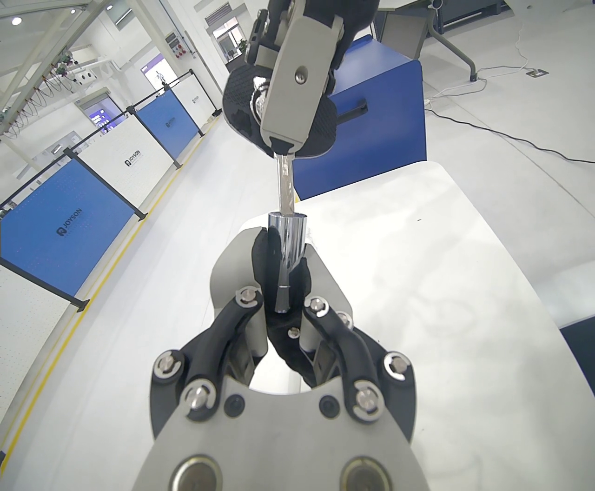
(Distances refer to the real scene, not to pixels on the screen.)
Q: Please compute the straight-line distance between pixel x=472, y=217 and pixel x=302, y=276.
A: 18.4in
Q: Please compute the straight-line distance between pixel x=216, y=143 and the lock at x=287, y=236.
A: 174.5in
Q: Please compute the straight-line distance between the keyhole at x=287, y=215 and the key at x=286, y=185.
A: 0.6in
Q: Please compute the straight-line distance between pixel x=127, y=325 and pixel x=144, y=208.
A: 86.2in
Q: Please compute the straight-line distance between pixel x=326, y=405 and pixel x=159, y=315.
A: 73.5in
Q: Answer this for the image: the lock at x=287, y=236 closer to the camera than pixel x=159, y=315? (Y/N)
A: Y
